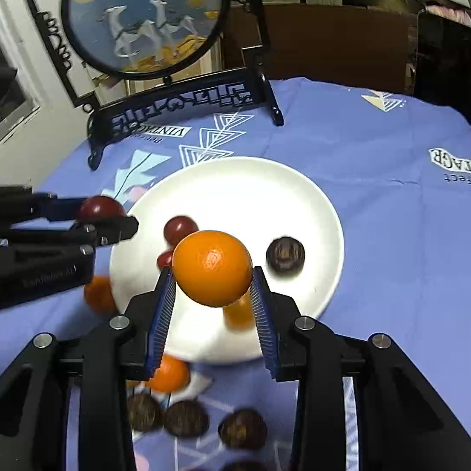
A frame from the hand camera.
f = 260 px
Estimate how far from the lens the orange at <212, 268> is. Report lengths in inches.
4.0 in
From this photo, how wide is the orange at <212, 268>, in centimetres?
3.5 cm
